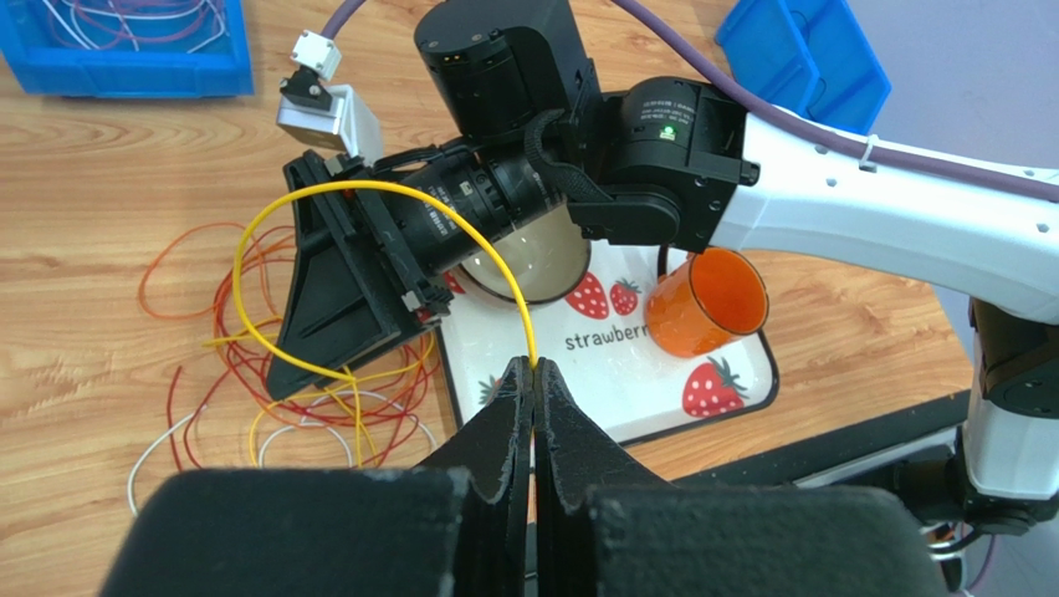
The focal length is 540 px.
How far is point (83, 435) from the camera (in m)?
0.35
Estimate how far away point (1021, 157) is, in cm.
71.0
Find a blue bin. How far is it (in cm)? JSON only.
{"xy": [799, 55], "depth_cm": 66.9}
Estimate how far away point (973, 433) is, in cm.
41.8
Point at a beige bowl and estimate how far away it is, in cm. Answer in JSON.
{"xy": [546, 251], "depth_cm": 50.2}
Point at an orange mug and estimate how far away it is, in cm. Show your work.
Position in the image: (692, 332)
Endpoints: (648, 325), (760, 278)
Apparent span = √((760 − 648)² + (325 − 278)²) = 121 px
True span ≈ 11.5 cm
Depth = focal length × true span ÷ apparent span = 540 × 11.5 ÷ 121 = 51.3 cm
